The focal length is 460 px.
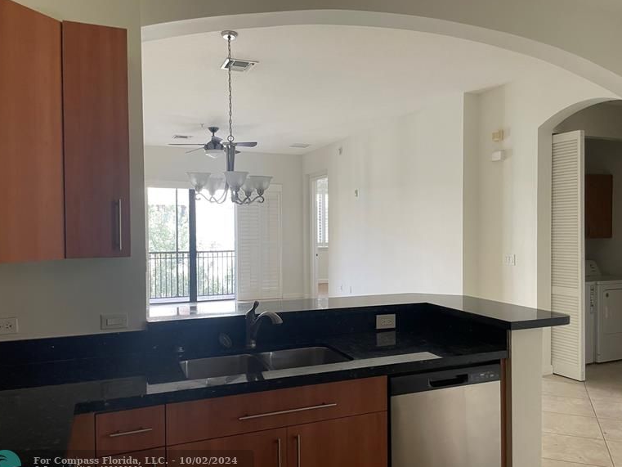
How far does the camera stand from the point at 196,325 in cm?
218

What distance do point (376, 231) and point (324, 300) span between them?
3836 mm

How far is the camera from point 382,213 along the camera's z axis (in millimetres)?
6341

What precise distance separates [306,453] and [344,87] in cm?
375

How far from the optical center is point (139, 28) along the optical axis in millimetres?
2099

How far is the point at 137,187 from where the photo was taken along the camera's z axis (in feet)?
6.80

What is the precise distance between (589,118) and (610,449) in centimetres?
319

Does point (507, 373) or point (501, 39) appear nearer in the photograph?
point (507, 373)

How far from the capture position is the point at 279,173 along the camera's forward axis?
898 cm

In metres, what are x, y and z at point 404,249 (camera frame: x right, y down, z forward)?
(1.18, 0.21, 5.88)

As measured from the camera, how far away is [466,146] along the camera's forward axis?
192 inches

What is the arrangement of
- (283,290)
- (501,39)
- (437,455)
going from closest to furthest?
(437,455) → (501,39) → (283,290)

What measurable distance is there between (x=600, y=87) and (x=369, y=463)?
11.6ft

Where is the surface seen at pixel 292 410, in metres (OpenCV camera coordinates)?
(-0.07, 0.67, 1.76)

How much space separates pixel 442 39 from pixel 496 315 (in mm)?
2225

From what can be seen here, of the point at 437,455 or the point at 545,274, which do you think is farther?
the point at 545,274

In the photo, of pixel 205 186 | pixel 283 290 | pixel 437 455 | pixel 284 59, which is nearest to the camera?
pixel 437 455

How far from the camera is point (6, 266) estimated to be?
6.32ft

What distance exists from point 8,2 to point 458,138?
4228 millimetres

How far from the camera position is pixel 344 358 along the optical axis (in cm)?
210

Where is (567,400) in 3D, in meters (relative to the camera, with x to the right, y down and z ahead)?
(2.14, 1.39, 3.83)

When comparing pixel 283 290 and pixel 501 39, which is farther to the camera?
pixel 283 290

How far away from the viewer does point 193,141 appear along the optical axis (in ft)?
24.8
